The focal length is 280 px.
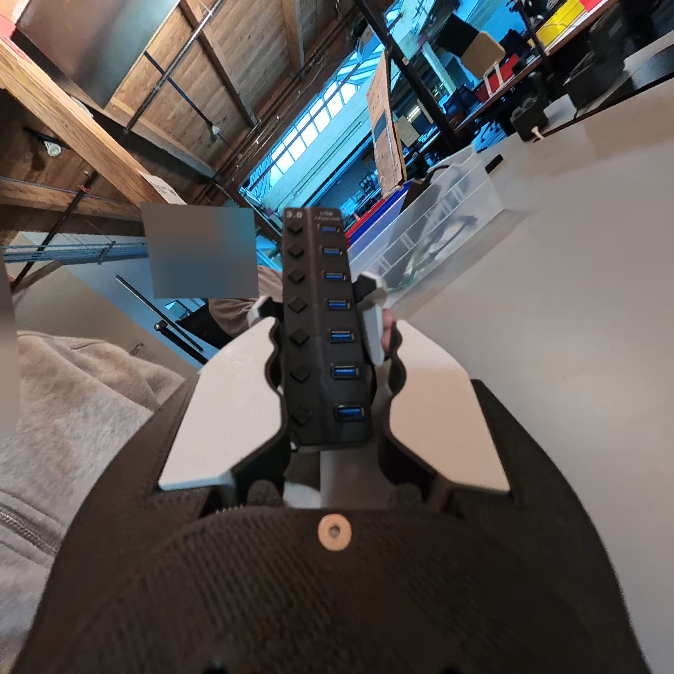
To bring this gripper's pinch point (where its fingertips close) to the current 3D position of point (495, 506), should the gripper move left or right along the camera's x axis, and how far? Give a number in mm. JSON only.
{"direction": "right", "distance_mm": 33}

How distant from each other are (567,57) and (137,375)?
2.56 m

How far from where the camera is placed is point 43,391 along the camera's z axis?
242mm

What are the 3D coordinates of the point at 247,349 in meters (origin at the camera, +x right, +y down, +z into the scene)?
(-0.033, 0.005, 0.104)

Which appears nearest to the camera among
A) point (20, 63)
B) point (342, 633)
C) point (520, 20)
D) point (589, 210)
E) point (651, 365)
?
point (342, 633)

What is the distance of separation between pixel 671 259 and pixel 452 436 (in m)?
0.21

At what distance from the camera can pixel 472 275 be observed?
34.6 cm

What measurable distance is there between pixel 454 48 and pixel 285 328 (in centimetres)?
304.4

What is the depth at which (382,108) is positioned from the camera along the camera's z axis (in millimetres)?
1120

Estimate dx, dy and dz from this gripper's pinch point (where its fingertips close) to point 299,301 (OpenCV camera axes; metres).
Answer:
(-0.022, -0.015, 0.025)

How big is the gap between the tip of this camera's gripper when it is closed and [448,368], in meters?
0.07

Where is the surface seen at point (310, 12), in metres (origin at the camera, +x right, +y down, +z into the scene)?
(-0.406, -4.972, 4.333)

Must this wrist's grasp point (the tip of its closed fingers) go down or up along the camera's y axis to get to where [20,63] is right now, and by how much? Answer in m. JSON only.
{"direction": "up", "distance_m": 1.437}

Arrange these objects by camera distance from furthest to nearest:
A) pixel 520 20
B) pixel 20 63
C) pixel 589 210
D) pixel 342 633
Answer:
pixel 520 20 → pixel 20 63 → pixel 589 210 → pixel 342 633

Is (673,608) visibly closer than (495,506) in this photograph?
No

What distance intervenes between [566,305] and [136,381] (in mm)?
411

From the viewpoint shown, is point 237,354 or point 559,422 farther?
point 559,422

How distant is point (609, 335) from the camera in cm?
16.9

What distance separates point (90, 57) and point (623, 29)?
2.56 meters

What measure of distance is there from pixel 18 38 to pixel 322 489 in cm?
299.2

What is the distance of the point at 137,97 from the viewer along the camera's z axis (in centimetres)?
323.6

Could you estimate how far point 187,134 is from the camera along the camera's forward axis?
14.399ft

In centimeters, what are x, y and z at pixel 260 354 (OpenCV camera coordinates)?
(-2.8, 0.6, 10.2)

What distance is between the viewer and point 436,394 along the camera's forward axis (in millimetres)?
86

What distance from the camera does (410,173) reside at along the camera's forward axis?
13.708ft

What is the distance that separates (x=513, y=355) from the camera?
21.2cm

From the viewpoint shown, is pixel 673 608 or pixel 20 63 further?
pixel 20 63
